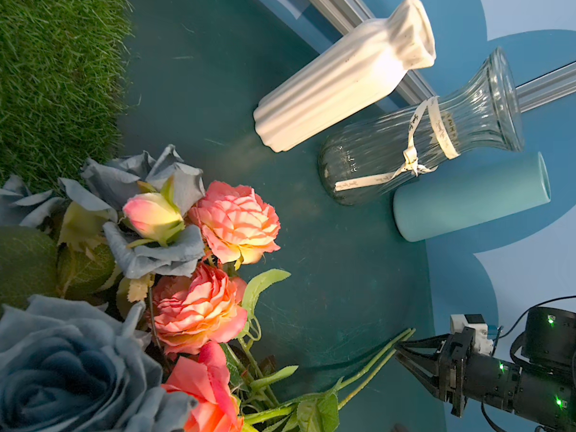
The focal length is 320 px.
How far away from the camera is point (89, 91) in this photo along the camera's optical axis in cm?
23.6

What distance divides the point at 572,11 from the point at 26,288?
0.681 m

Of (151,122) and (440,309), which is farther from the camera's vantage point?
(440,309)

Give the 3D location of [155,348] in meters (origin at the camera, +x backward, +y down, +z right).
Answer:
(-0.215, 0.086, -0.092)

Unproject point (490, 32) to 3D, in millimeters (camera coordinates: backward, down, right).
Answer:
(-504, -251, 299)

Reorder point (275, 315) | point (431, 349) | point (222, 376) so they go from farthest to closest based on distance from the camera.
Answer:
1. point (431, 349)
2. point (275, 315)
3. point (222, 376)

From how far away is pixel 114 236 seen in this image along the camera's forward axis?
0.170m

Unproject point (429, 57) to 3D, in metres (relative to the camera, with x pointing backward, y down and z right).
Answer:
(-0.266, -0.115, 0.111)

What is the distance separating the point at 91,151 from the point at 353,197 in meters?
0.297

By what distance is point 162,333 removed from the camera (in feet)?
0.685

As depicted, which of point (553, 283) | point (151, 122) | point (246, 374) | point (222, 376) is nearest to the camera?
point (222, 376)

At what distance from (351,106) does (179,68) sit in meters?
0.160

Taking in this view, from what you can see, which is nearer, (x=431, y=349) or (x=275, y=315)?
(x=275, y=315)

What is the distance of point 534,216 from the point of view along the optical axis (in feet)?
1.921

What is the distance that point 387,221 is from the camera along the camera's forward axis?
1.795 ft

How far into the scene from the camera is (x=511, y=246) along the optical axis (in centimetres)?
60.1

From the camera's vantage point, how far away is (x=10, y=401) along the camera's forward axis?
93 mm

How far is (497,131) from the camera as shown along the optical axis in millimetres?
313

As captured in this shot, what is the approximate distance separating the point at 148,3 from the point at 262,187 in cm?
17.8

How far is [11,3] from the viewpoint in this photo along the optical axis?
21.2 centimetres

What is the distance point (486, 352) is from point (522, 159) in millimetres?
254

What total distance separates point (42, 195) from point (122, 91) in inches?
4.66

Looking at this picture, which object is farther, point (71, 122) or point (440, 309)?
point (440, 309)
